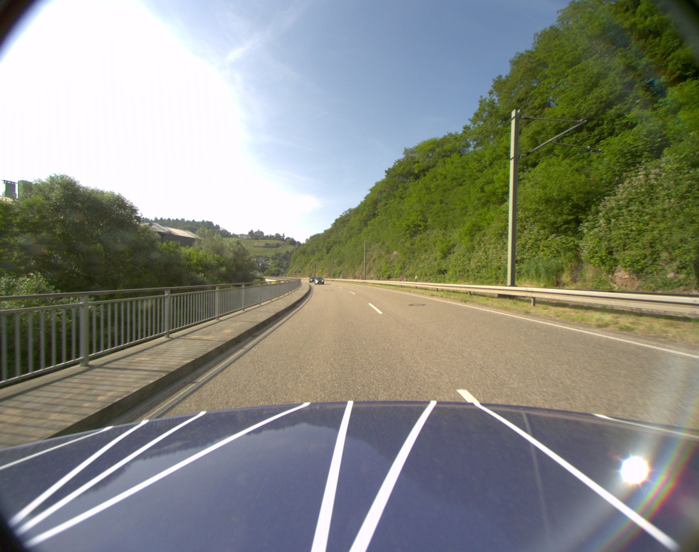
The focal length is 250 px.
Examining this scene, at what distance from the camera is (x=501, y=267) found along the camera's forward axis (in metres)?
20.4

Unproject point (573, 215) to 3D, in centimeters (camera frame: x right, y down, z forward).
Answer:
(1491, -425, 1647)

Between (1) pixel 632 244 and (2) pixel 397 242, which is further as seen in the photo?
(2) pixel 397 242

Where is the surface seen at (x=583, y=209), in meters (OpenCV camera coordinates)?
(14.96, -4.42, 15.74)

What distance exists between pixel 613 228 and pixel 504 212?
36.6 ft

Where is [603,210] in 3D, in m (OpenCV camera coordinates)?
(14.20, -3.85, 13.77)

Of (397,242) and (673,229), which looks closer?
(673,229)

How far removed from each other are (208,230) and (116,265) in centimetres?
4071

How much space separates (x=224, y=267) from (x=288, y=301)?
49151mm

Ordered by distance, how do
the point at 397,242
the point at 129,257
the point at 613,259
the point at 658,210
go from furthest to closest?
1. the point at 397,242
2. the point at 129,257
3. the point at 613,259
4. the point at 658,210

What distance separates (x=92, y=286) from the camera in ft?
72.4

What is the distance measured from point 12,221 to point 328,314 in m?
27.6

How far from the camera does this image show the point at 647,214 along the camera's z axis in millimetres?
12068

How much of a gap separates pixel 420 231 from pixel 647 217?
34.3m

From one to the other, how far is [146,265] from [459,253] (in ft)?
112

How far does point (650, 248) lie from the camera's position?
11.8m

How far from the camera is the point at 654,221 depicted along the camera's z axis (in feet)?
38.2

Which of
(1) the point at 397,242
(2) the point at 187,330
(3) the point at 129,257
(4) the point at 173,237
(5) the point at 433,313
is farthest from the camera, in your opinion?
(4) the point at 173,237

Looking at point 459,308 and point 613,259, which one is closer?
point 459,308

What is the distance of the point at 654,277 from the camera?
1114 cm

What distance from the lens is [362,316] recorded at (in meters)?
9.99

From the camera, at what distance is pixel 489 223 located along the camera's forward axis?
26.1 m

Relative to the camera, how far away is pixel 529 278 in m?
18.8
